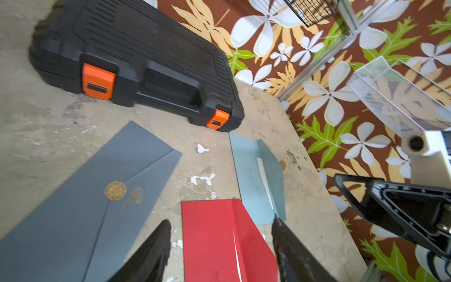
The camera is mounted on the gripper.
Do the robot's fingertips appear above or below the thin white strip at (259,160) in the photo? below
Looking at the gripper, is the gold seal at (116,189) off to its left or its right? left
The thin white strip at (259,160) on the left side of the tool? nope
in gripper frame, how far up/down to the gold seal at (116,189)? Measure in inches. down by 2.9 inches
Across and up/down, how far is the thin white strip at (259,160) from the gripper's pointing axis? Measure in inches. right by 4.0 inches; down by 6.7 inches
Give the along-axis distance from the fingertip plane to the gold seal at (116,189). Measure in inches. 4.2 inches
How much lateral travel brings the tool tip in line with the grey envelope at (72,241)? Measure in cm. left by 16.8 centimetres
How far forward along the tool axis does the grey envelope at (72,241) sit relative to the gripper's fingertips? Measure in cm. 4.6 centimetres
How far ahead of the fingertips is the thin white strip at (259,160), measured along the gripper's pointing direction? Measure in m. 0.318 metres
